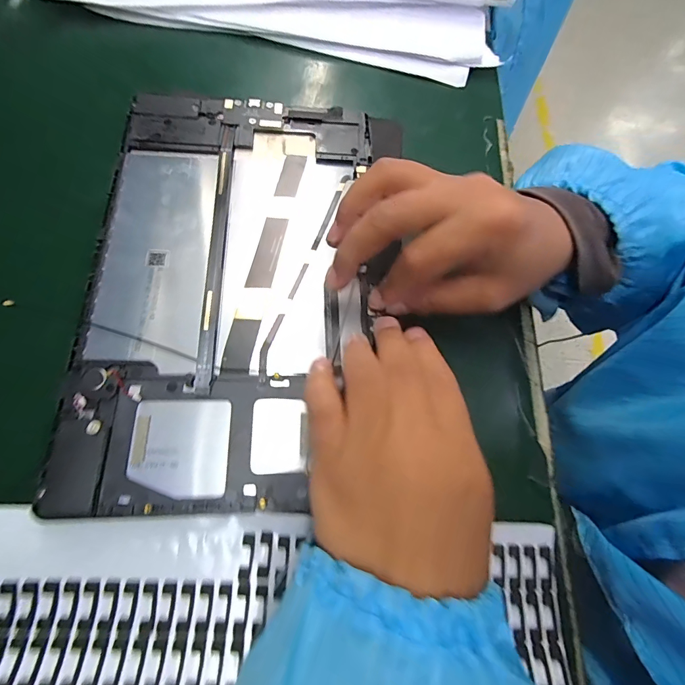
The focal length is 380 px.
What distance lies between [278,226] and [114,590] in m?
0.191

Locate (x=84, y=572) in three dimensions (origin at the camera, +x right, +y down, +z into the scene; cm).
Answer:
(-11.2, 10.0, 16.5)

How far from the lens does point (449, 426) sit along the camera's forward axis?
0.139m

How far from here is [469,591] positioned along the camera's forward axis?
0.413 ft

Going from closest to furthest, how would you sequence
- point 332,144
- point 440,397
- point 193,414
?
point 440,397 < point 193,414 < point 332,144

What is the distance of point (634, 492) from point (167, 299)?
247 millimetres

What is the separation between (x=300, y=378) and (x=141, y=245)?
0.111 meters

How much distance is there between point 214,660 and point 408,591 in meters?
0.102

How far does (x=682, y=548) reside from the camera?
0.494 ft

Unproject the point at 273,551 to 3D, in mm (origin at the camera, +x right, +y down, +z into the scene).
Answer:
(-32, 96, 174)

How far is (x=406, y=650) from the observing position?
11.2 centimetres

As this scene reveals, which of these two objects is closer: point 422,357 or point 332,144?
point 422,357

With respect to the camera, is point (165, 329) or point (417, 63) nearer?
point (165, 329)

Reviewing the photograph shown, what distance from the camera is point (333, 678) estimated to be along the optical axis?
0.107m

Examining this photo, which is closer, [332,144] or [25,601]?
[25,601]

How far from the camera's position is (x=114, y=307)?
0.186 metres

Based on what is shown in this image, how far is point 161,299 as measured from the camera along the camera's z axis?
7.56 inches

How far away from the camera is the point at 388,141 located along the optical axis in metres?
0.259

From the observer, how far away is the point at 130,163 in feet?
0.717

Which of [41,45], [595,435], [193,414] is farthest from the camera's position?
[41,45]

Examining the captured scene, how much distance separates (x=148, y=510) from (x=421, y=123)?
310mm

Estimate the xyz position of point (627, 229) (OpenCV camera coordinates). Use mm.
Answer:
(151, -60, 201)

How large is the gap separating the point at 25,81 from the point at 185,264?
8.46 inches
